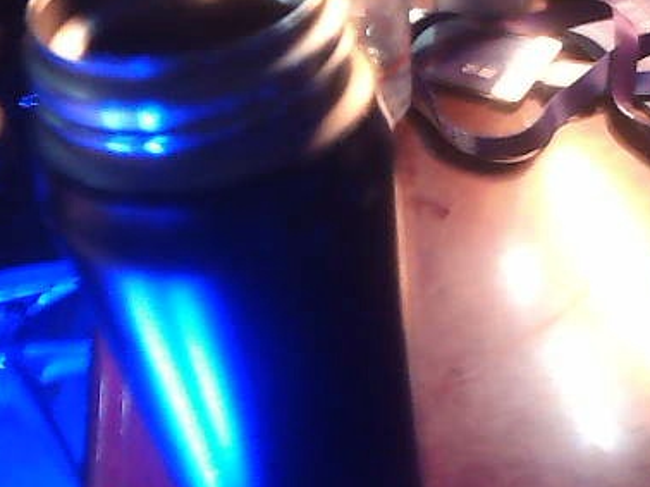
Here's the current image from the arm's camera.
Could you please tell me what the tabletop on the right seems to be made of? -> It looks like wood.
How much distance separates the camera from point column 341, row 107? Reply in plain English. -> 12.7 cm or so.
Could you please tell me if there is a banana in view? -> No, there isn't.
Please tell me whether point column 533, row 303 or the thermos at pixel column 234, row 289 is farther from the camera. Reply in plain English. -> That's point column 533, row 303.
What's the depth of point column 492, row 317 in this frame? Reply in plain English. -> Approximately 32.5 cm.
Kindly provide the distance between point column 533, row 303 and the thermos at pixel column 234, row 289. Reply in plain English. -> Somewhere around 22.4 cm.
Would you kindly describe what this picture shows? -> A dark, open bottle with a threaded neck stands in front of a shiny brown surface, lit by bright blue light on the left, with a purplish strap lying in the background.
